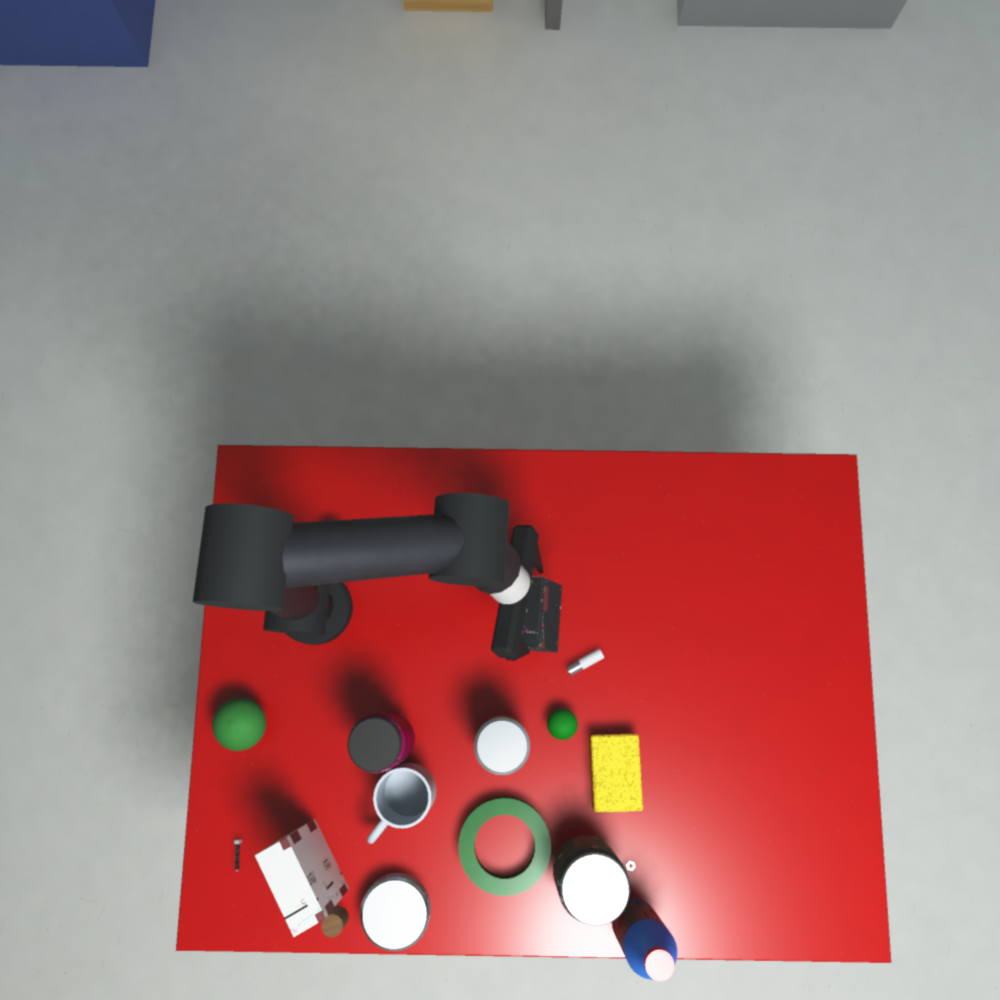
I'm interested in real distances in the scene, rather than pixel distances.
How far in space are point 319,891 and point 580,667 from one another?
1.364 ft

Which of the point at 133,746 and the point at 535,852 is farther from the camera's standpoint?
the point at 133,746

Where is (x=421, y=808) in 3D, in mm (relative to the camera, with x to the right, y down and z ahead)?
(-100, 394, 1180)

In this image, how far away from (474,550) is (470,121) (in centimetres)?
167.5

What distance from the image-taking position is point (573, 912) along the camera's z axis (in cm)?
104.0

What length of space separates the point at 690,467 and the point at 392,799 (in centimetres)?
59.5

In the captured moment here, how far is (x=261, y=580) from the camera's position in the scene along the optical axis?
0.754m

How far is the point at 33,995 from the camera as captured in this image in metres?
1.833

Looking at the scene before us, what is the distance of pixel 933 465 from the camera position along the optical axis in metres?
2.060

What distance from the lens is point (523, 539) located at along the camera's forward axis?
1030mm

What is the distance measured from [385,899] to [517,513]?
516 mm

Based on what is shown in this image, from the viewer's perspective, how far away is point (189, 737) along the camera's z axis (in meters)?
1.937

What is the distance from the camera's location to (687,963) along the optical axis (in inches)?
72.62

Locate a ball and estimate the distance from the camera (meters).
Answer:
(562, 724), 1.167 meters

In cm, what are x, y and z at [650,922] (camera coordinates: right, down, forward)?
(16.9, 47.5, 103.7)

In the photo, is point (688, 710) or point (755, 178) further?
point (755, 178)

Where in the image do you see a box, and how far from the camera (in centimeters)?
(542,615), 105.2 centimeters

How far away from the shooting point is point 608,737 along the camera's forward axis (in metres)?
1.168

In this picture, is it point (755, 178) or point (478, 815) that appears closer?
point (478, 815)
